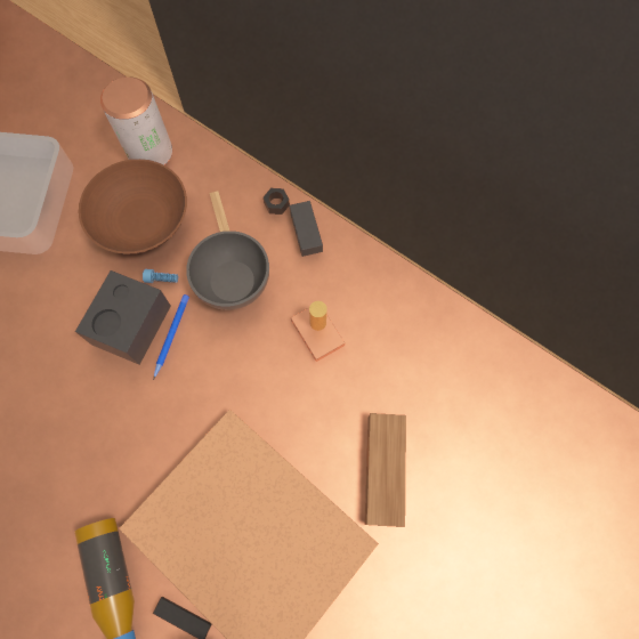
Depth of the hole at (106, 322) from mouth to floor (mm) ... 8
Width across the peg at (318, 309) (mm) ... 22
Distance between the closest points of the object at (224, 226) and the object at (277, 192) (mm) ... 57
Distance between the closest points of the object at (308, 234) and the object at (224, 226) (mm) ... 87
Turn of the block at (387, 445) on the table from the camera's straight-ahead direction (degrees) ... 3
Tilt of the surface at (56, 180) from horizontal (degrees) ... 89
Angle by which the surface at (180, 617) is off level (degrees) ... 1
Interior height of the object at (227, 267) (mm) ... 43
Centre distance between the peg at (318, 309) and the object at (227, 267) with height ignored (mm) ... 132
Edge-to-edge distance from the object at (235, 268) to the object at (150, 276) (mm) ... 25
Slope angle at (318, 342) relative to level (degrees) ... 0
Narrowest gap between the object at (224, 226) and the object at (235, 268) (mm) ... 16
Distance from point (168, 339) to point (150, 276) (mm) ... 90
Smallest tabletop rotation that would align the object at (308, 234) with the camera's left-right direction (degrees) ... 76
